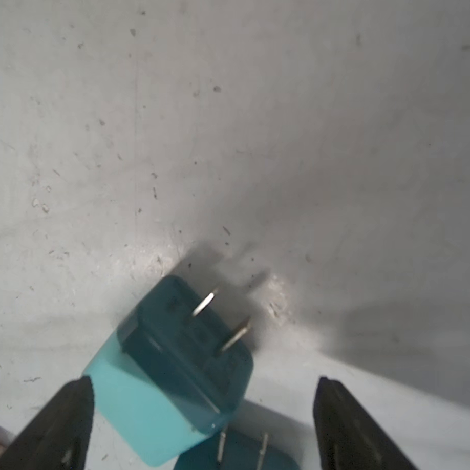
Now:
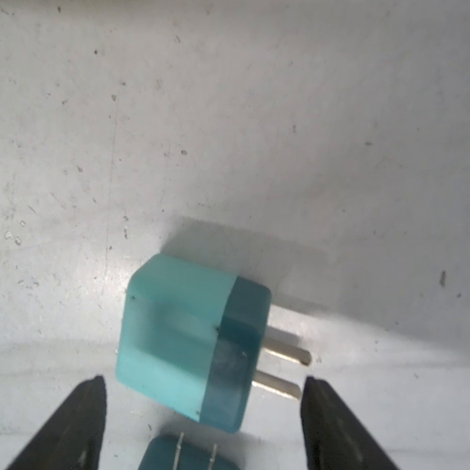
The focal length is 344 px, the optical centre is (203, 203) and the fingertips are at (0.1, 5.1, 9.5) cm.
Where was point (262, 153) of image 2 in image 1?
[315, 78]
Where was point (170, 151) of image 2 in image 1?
[201, 90]
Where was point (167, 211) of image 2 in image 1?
[200, 163]
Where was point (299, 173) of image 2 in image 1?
[366, 100]
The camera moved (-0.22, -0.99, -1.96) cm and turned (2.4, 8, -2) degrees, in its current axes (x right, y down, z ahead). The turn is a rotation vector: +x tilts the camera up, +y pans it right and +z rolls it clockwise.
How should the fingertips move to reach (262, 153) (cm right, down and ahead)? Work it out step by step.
Same point in image 1: (315, 78)
Lens distortion: small
With the camera's turn undone = (315, 78) rotated by (-2.4, -8, 2) degrees = (267, 101)
Disparity in y = 101 - 153 = -52 px
Pixels from centre = 101 - 203 = -102 px
Depth = (focal length · move down - pixels from centre · move ahead) / disparity = (344 · (-0.99) - (-102) · (-1.96)) / (-52) = (-340.56 - 199.92) / (-52) = -540.48 / (-52) = 10.4 cm
Right of the camera = (x - centre x) · depth / focal length = (262 - 203) · 10.4 / 344 = 1.8 cm
Down from the camera = (y - centre y) · depth / focal length = (153 - 203) · 10.4 / 344 = -1.5 cm
Offset = (right, down, depth) - fingertips = (1.8, -1.5, 10.4) - (0.1, 5.1, 9.5) = (1.7, -6.6, 0.9) cm
Between the fingers? no
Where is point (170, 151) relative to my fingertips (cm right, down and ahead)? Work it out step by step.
Same point in image 1: (201, 90)
Lens distortion: small
With the camera's turn undone = (201, 90) rotated by (-2.4, -8, 2) degrees = (157, 104)
Disparity in y = 104 - 151 = -47 px
Pixels from centre = 104 - 203 = -99 px
Depth = (focal length · move down - pixels from centre · move ahead) / disparity = (344 · (-0.99) - (-99) · (-1.96)) / (-47) = (-340.56 - 194.04) / (-47) = -534.6 / (-47) = 11.4 cm
Right of the camera = (x - centre x) · depth / focal length = (170 - 203) · 11.4 / 344 = -1.1 cm
Down from the camera = (y - centre y) · depth / focal length = (151 - 203) · 11.4 / 344 = -1.7 cm
Offset = (right, down, depth) - fingertips = (-1.1, -1.7, 11.4) - (0.1, 5.1, 9.5) = (-1.2, -6.8, 1.9) cm
Between the fingers? no
